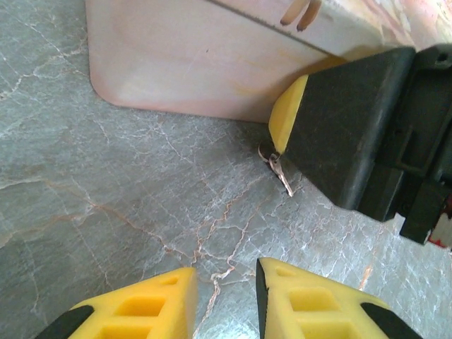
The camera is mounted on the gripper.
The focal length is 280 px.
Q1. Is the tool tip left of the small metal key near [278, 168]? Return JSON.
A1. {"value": true}

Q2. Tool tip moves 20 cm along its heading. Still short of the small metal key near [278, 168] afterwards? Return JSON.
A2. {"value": false}

